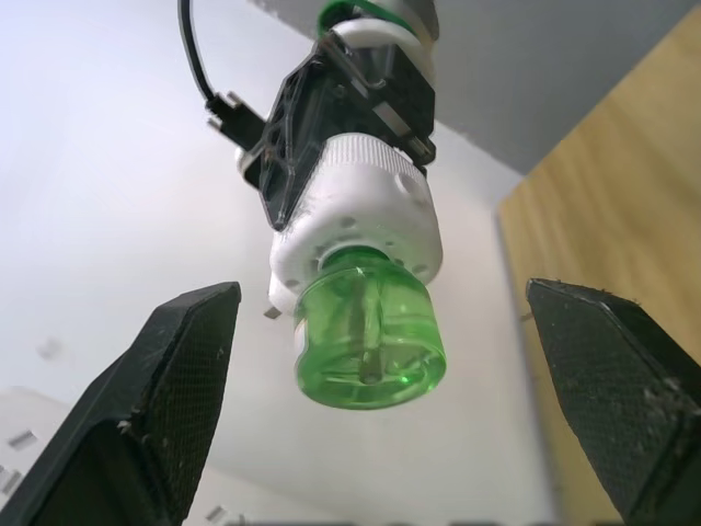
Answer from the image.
less depth (the point at 265,191 vs the green liquid bottle at 372,341) = the green liquid bottle at 372,341
less depth (the point at 306,378 vs the point at 391,105) = the point at 306,378
less depth (the point at 506,213 vs the point at 585,334) = the point at 585,334
less depth (the point at 325,123 vs the point at 648,433) = the point at 648,433
dist the green liquid bottle at 372,341 to the point at 506,213 = 52.8 cm
